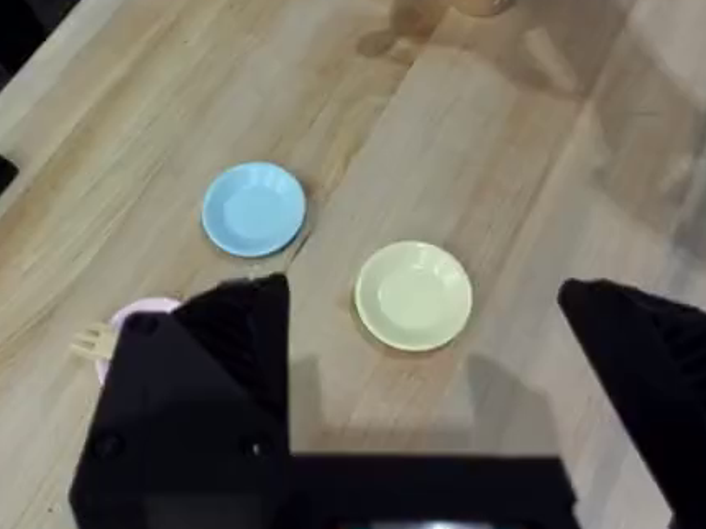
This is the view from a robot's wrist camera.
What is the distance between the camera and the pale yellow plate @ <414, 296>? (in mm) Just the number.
419
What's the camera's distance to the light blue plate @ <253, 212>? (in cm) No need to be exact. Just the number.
46
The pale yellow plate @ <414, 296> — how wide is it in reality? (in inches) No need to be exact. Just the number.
3
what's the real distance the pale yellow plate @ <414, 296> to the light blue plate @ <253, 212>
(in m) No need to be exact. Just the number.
0.14
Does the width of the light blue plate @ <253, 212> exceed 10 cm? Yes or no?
no
